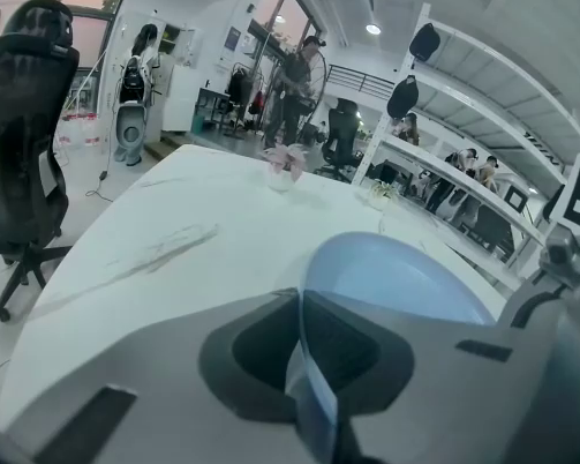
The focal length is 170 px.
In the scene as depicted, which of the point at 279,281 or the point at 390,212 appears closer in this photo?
the point at 279,281

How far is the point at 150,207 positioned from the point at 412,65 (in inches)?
53.49

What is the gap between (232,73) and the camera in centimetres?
258.9

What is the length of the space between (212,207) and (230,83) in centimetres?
405.6

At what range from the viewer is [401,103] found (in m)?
0.681

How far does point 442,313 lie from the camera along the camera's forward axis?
156mm

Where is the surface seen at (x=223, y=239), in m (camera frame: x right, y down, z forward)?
(-0.067, 0.008, 0.171)

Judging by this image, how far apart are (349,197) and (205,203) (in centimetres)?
36.0

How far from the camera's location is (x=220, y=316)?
0.244 ft

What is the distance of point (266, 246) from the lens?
186 millimetres

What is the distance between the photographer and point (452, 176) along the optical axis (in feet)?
2.370

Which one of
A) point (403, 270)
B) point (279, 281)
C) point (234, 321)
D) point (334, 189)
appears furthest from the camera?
point (334, 189)

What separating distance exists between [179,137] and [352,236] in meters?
3.003

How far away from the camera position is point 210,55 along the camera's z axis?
79.13 inches

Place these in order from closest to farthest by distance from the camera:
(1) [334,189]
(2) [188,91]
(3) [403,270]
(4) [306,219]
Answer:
(3) [403,270] → (4) [306,219] → (1) [334,189] → (2) [188,91]

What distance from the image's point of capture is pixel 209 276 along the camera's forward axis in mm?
134

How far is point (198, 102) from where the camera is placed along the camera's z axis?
95.83 inches

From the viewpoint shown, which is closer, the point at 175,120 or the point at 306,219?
the point at 306,219

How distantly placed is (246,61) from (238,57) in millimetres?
249

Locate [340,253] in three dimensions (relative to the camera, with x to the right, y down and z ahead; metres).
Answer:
(0.050, 0.022, 0.170)

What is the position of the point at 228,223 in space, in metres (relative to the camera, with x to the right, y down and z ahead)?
(-0.070, -0.009, 0.195)

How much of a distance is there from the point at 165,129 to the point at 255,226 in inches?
118.95
